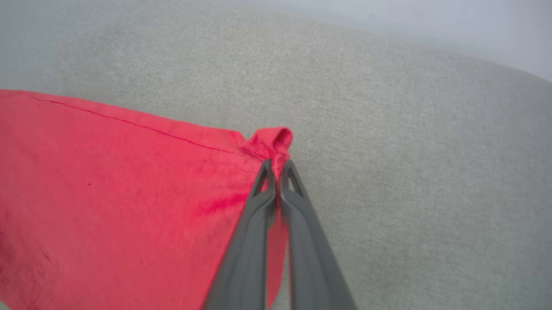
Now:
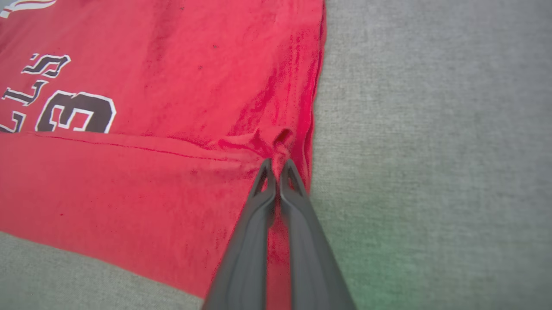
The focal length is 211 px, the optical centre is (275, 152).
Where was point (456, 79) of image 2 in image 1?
[385, 256]
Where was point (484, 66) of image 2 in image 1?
[404, 251]
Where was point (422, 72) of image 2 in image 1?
[367, 245]
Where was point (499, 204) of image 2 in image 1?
out of view
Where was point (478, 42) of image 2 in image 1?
[408, 232]
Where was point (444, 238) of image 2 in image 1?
out of view
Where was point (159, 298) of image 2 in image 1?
out of view
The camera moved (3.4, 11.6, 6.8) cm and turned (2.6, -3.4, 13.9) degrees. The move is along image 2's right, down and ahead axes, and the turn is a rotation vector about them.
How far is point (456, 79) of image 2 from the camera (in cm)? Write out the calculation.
In image 1: (385, 256)
Lens distortion: too large to triangulate
Depth ≈ 11.2 cm
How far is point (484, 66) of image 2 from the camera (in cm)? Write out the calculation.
In image 1: (404, 251)
Lens distortion: too large to triangulate
Depth ≈ 11.2 cm
